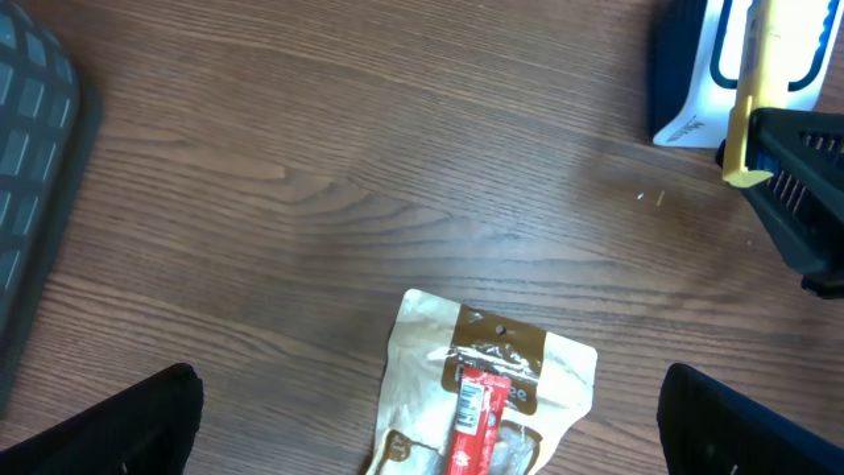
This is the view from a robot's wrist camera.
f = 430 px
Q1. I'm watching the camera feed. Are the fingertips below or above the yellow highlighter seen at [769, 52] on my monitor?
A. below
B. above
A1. A

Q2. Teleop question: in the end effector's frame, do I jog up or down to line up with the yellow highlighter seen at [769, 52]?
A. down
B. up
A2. B

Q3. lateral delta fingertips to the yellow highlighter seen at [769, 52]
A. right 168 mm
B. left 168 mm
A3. A

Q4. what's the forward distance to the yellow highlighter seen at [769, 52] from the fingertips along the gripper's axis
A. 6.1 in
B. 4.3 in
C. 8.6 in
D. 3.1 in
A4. A

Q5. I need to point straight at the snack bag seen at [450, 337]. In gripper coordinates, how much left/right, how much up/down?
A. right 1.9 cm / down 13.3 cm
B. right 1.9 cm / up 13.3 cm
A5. A

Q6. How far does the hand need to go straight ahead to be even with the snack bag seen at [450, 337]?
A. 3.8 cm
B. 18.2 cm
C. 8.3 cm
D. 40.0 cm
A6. B

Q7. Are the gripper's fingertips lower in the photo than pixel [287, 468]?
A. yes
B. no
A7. B

